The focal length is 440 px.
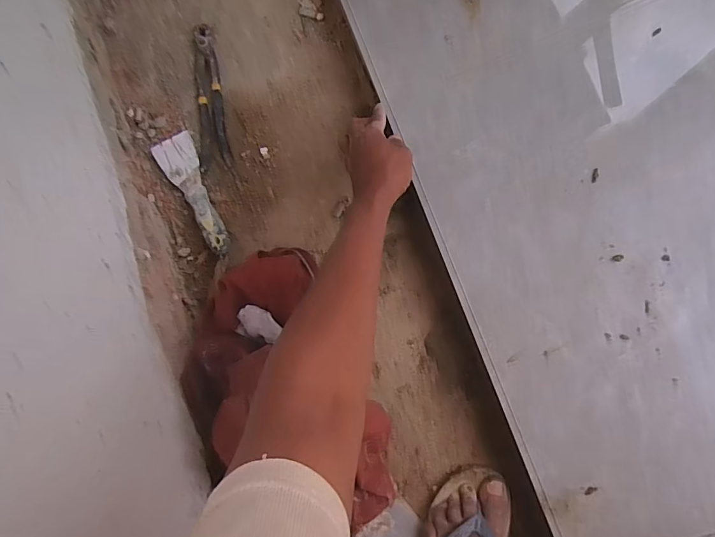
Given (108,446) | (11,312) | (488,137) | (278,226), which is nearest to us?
(11,312)

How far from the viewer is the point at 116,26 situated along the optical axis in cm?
67.5

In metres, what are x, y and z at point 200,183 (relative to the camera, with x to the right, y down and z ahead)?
(-0.227, -0.122, 0.636)

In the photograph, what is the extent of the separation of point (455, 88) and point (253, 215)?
1.054 ft

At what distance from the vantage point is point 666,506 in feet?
1.603

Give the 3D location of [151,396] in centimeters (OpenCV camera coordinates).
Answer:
(-22.3, 13.8, 47.7)

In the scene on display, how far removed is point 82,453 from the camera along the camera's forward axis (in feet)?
1.233

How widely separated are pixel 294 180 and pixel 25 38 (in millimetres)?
338

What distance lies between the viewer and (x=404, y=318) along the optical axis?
1.958ft

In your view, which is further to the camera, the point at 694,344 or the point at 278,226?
the point at 278,226

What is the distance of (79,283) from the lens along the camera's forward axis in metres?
0.443

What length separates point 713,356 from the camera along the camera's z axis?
49.4 cm

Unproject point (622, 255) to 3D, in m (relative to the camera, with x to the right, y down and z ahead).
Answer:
(0.309, -0.015, 0.514)

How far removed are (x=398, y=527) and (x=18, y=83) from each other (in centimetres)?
66.7

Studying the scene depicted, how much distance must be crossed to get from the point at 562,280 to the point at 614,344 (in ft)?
0.300

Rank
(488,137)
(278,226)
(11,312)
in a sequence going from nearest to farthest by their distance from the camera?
(11,312), (488,137), (278,226)

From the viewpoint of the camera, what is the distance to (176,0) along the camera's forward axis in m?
0.673

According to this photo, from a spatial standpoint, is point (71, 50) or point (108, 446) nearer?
point (108, 446)

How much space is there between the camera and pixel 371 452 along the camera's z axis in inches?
21.64

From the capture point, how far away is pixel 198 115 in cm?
65.3

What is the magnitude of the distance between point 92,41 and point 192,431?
1.924 ft

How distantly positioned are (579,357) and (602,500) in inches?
6.34
